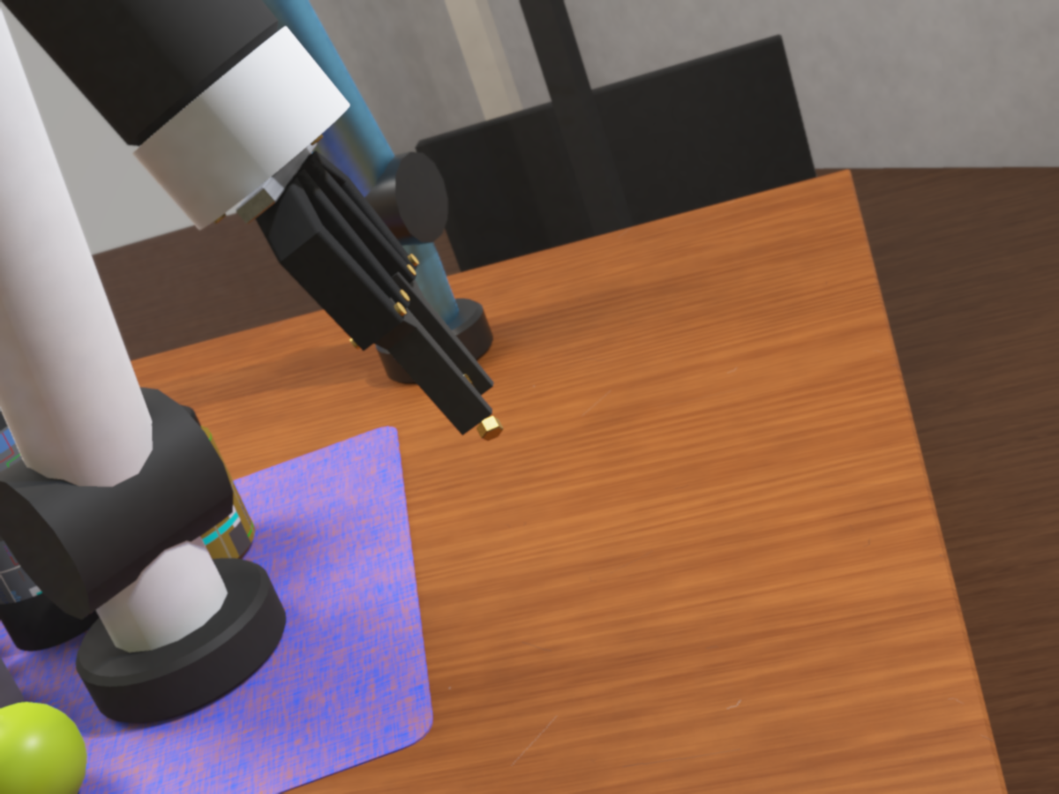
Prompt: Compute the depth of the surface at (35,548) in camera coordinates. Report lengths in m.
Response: 0.78 m

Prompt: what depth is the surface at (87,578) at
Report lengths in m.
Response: 0.76 m

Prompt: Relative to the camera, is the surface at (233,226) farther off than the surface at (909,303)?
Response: yes

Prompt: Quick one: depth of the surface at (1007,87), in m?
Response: 3.19 m

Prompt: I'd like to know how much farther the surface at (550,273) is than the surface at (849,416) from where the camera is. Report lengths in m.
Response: 0.42 m

